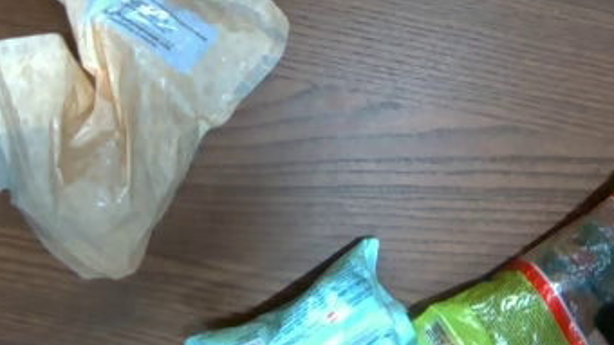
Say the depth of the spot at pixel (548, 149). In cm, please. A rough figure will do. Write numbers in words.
thirty-nine centimetres

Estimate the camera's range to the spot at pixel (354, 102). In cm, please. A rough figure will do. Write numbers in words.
thirty-seven centimetres

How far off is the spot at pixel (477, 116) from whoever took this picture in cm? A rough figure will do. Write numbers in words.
thirty-eight centimetres

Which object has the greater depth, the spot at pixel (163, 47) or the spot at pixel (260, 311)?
the spot at pixel (260, 311)

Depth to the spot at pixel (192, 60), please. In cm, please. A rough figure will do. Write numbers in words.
thirty-two centimetres

